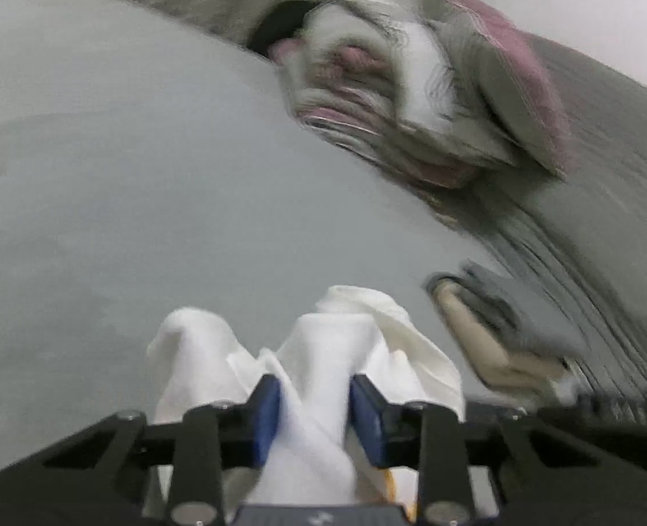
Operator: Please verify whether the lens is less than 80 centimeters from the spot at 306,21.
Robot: No.
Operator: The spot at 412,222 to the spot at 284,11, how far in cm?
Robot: 145.1
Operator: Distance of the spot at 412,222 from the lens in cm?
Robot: 82.7
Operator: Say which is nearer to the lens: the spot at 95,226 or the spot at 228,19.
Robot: spot at 95,226
